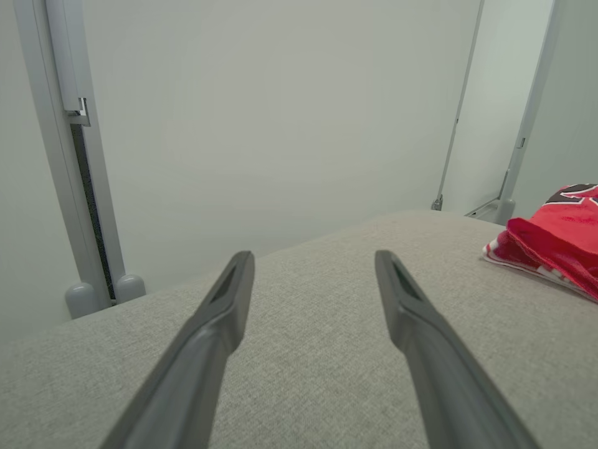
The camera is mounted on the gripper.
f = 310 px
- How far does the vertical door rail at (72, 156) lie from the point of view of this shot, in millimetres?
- 421 mm.
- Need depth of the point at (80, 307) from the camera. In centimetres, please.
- 48.4 cm.
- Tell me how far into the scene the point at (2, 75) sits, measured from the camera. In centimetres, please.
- 35.9 cm.
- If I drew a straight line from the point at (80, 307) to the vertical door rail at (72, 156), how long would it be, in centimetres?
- 23.2 cm.
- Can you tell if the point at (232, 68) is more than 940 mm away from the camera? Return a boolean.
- False
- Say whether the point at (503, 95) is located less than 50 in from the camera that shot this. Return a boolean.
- True
